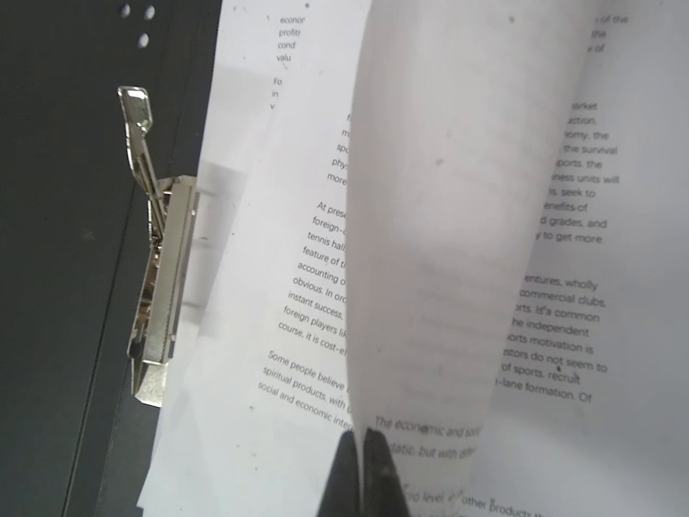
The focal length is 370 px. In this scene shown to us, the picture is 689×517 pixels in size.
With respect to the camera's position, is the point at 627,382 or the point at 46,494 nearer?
the point at 627,382

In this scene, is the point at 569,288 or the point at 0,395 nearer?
the point at 569,288

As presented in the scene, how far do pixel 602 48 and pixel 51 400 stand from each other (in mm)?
293

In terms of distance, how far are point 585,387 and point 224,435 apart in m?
0.15

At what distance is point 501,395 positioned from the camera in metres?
0.15

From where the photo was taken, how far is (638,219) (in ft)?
0.45

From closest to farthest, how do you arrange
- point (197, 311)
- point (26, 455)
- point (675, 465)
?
point (675, 465) < point (197, 311) < point (26, 455)

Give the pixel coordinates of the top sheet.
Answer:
(444, 157)

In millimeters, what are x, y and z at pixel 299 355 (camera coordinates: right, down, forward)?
(-19, 38, 164)

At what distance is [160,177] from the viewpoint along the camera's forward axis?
0.19 m

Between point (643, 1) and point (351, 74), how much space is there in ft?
0.40

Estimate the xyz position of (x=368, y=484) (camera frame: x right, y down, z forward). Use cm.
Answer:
(0.5, 4.1, 7.6)

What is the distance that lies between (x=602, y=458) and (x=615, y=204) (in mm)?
89

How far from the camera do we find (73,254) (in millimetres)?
198

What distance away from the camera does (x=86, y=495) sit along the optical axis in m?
0.19

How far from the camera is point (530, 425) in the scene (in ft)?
0.47

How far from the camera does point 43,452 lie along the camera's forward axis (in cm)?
19.4

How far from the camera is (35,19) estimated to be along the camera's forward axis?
21.5 centimetres
